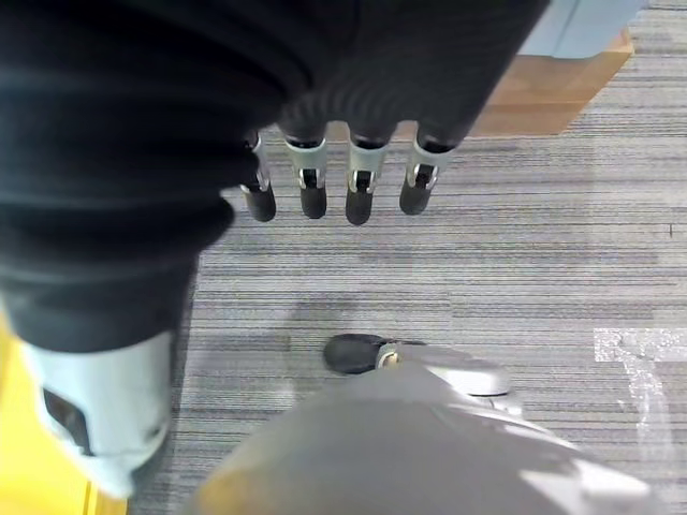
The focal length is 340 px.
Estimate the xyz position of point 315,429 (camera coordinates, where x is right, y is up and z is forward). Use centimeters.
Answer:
(-0.8, -9.2, 20.0)

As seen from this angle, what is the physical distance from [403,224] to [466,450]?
50.0 centimetres

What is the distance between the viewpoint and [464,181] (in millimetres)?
645

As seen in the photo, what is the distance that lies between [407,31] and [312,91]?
0.030m

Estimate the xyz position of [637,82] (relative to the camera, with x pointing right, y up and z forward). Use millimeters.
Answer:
(604, 377, 654)

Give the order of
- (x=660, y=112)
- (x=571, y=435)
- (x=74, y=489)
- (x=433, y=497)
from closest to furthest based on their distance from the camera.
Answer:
1. (x=433, y=497)
2. (x=74, y=489)
3. (x=571, y=435)
4. (x=660, y=112)

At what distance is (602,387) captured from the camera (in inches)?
21.55

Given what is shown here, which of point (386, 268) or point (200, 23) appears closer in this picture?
point (200, 23)

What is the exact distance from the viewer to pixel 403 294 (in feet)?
1.984

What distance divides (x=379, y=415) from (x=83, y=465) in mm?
149

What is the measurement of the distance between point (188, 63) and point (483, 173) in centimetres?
68.6

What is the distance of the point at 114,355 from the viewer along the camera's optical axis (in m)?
0.079

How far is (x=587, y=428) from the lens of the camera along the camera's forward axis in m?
0.536

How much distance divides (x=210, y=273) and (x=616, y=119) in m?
0.824

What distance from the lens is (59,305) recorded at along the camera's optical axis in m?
0.067

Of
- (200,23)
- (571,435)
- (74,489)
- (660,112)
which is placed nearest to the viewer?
(200,23)

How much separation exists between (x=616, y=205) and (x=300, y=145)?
712 mm

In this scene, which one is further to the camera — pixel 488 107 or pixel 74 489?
pixel 488 107

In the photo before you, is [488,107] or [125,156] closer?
[125,156]

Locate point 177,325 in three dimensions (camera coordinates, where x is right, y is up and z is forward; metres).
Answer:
(-0.040, -0.014, 0.090)

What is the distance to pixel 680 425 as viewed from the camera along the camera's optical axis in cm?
52.6

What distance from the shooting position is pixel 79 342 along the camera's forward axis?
0.073 metres

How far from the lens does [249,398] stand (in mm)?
582
